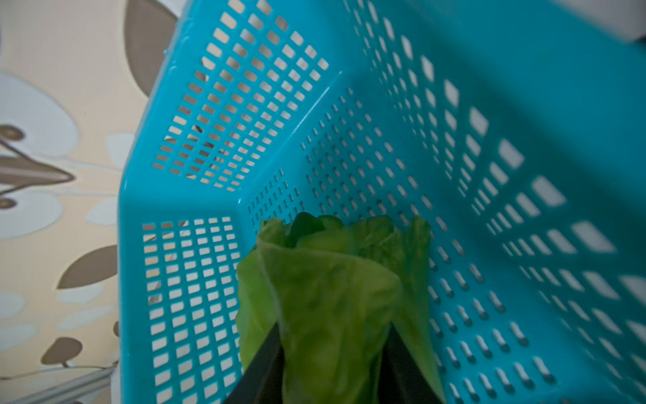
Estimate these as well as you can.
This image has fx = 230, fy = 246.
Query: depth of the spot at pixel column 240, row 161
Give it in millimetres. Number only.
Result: 234
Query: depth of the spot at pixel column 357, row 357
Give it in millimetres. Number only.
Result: 70
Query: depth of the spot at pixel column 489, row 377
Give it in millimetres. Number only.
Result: 119
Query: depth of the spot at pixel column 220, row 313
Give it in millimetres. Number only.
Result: 206
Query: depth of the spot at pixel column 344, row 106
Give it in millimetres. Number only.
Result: 192
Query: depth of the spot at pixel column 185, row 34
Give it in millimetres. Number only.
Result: 144
